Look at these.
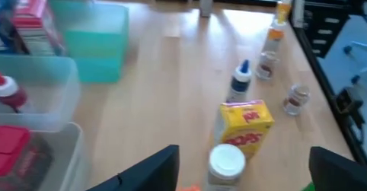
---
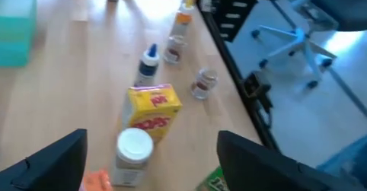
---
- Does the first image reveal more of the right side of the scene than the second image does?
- No
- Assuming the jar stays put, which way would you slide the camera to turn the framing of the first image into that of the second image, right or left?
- Right
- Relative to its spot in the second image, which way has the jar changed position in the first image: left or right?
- Right
